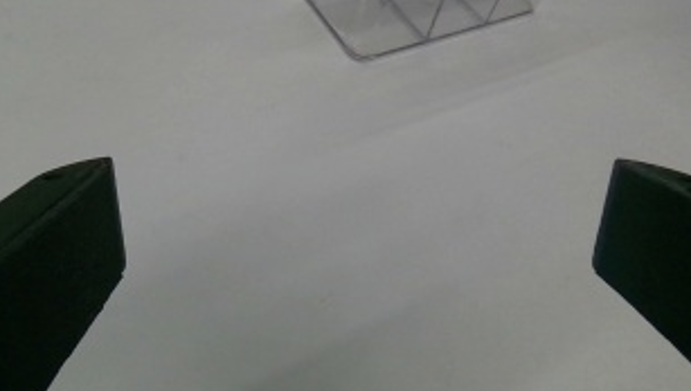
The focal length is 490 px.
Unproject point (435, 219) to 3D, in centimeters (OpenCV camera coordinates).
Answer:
(3.6, 0.9, 20.0)

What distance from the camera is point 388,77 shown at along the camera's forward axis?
0.24m

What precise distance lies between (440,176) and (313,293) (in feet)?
0.25

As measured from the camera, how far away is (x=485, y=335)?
177mm

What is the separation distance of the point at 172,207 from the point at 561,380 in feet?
0.50

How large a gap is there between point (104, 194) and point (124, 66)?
6.19 inches

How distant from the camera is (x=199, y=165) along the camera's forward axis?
193 mm

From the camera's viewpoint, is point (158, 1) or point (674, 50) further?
point (674, 50)

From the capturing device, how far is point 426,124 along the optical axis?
22.6 centimetres

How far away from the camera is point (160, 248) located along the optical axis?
0.17 metres

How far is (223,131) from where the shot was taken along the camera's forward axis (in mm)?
204

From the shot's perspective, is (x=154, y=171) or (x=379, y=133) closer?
(x=154, y=171)

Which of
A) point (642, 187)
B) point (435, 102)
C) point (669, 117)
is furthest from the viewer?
point (669, 117)

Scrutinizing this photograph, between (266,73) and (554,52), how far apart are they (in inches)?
6.30

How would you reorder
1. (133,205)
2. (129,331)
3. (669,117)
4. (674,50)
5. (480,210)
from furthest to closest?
(674,50) > (669,117) > (480,210) > (133,205) > (129,331)

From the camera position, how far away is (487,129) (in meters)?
0.23

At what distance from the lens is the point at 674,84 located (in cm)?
27.3

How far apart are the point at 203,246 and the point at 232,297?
2.2 centimetres

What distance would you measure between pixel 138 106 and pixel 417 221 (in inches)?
4.97

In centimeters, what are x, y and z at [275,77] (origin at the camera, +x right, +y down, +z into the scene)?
(-3.3, -5.5, 22.5)

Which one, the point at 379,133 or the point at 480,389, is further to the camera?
the point at 379,133

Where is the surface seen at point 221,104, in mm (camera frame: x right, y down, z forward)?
(-55, -40, 212)

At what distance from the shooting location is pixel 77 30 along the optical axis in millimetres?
220
